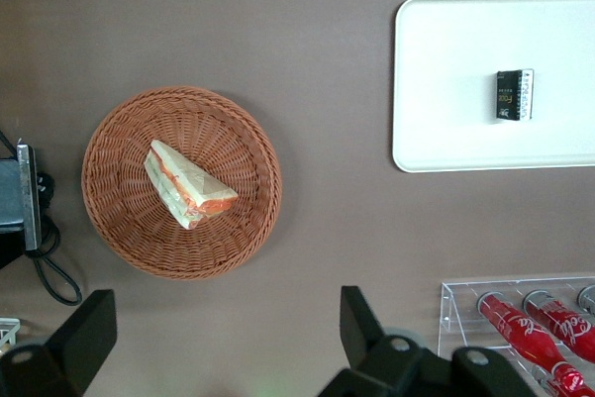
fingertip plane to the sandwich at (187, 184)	34.4 centimetres
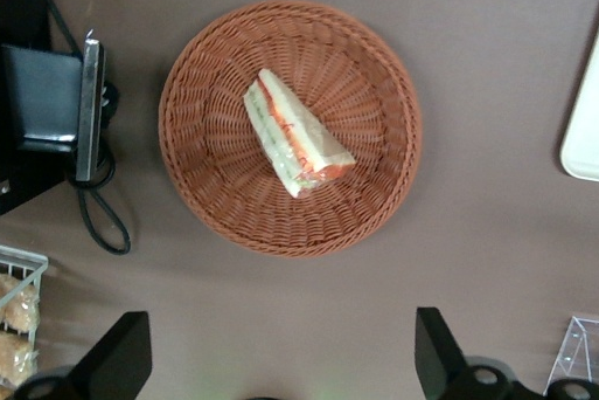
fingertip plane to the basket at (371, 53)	33.2 centimetres
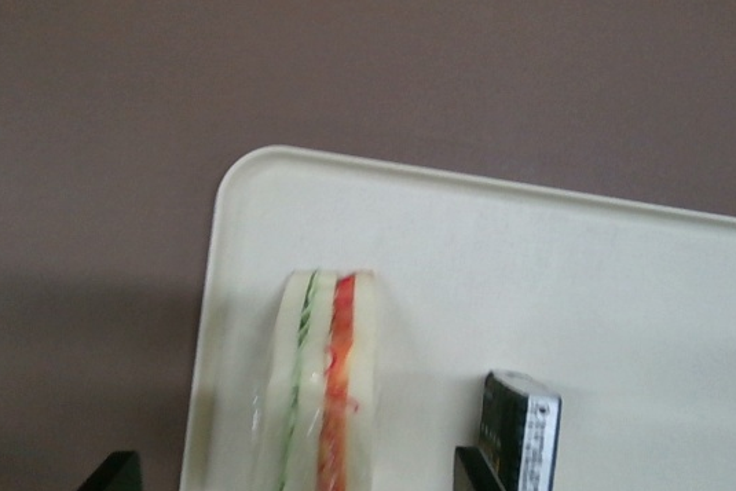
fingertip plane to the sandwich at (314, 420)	6.9 centimetres
